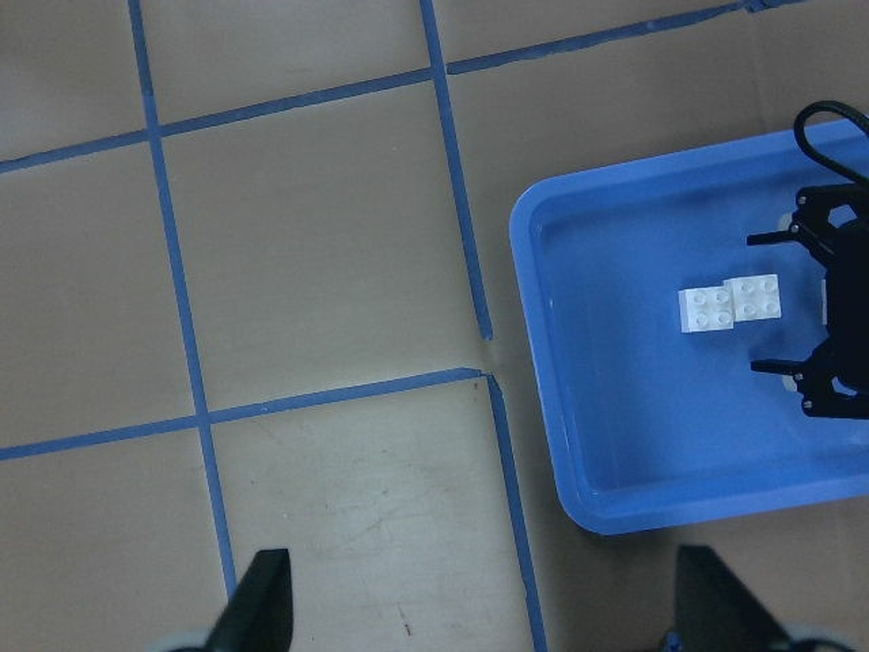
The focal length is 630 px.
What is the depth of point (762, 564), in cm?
48.2
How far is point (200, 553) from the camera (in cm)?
52.0
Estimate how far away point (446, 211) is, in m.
0.503
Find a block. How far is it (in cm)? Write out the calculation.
Pixel: (704, 306)
Edges: (681, 311), (731, 307)
Size in the image = √((731 - 681)² + (311 - 307)²) = 50 px
Actual size ≈ 3.6 cm
Distance from the camera = focal length · actual size / size in the image = 630 · 3.6 / 50 = 45.4 cm
